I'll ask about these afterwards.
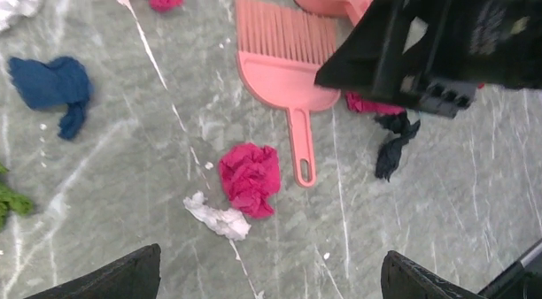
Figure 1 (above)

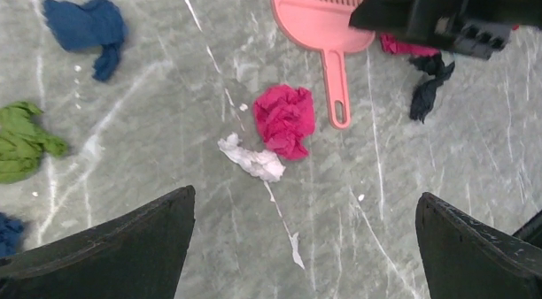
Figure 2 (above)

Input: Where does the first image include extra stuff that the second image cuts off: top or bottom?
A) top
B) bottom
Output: A)
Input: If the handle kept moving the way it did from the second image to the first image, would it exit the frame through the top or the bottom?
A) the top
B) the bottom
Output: B)
